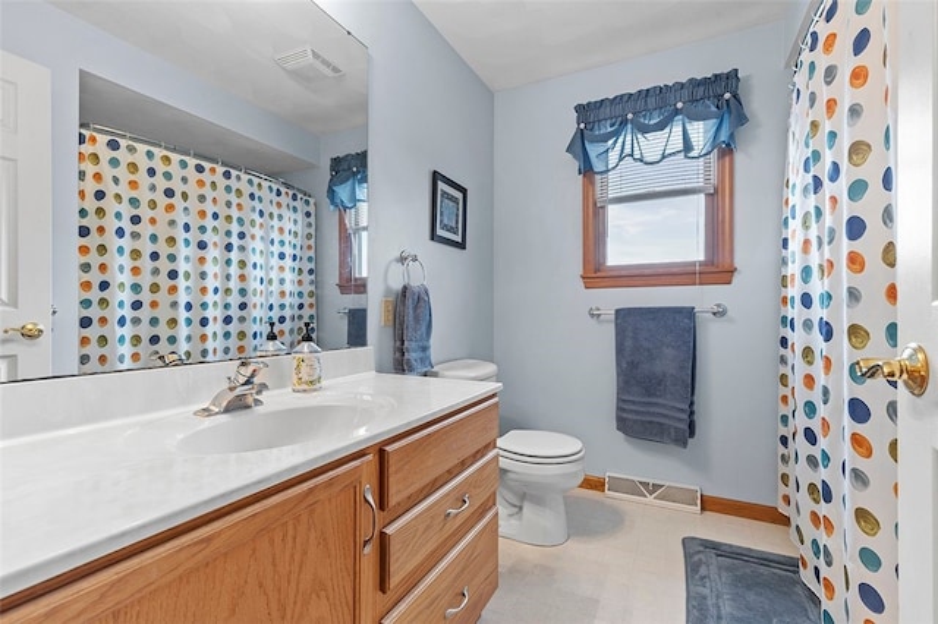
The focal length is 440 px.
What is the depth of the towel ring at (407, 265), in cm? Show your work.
Endpoints: (401, 251), (426, 286)
Real size: about 19.1 cm
Size in pixels = sqrt((426 - 401)^2 + (286 - 251)^2) = 43 px
Depth = focal length * real size / size in pixels = 440 * 19.1 / 43 = 195.4 cm
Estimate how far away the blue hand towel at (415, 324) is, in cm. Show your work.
Endpoints: (413, 284), (413, 374)
Real size: about 37.5 cm
Size in pixels = 374 - 284 = 90 px
Depth = focal length * real size / size in pixels = 440 * 37.5 / 90 = 183.3 cm
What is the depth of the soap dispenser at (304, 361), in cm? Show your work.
Endpoints: (306, 322), (307, 391)
Real size: about 21.0 cm
Size in pixels = sqrt((307 - 306)^2 + (391 - 322)^2) = 69 px
Depth = focal length * real size / size in pixels = 440 * 21.0 / 69 = 133.9 cm
